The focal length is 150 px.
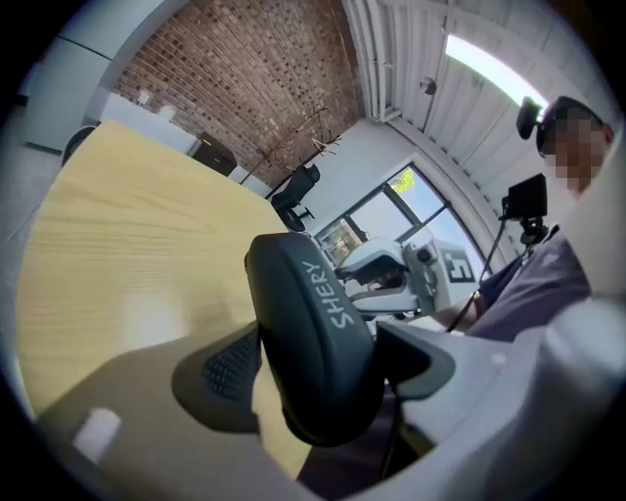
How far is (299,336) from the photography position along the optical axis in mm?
92

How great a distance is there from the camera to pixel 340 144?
2102 millimetres

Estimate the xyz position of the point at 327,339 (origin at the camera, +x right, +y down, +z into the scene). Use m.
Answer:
(0.007, 0.059, 0.088)

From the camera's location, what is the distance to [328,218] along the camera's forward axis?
2180mm

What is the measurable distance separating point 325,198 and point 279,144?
0.991 m

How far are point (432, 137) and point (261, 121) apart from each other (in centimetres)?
237.0

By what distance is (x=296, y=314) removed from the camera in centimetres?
9.7

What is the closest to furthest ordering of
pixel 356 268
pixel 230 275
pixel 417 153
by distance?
pixel 356 268 < pixel 230 275 < pixel 417 153

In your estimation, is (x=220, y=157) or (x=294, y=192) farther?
(x=294, y=192)

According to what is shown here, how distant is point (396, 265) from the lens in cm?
17.7

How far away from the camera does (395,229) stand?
2.064 meters

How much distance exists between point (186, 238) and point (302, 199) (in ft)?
7.230

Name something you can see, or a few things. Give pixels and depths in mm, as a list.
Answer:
- case (313,341): 89 mm

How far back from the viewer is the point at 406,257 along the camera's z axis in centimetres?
18.1

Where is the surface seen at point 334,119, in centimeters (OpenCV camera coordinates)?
(26.3, -197.3, 180.6)

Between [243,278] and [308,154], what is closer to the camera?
[243,278]

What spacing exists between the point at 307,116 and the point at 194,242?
7.484 feet

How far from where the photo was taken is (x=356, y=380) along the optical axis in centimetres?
8.1
